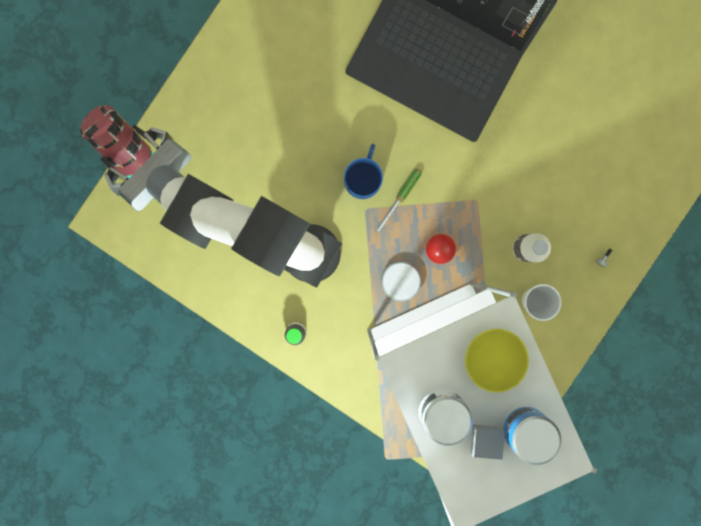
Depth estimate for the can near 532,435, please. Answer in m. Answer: 1.72 m
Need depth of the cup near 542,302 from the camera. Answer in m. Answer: 2.47 m
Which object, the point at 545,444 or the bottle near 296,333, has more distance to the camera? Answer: The bottle near 296,333
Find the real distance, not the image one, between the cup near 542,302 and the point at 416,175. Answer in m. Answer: 0.38 m
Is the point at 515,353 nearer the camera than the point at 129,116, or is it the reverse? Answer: The point at 515,353
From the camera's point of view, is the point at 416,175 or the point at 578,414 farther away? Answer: The point at 578,414
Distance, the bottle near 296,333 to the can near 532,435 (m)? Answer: 0.73 m
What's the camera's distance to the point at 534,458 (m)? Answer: 1.72 m
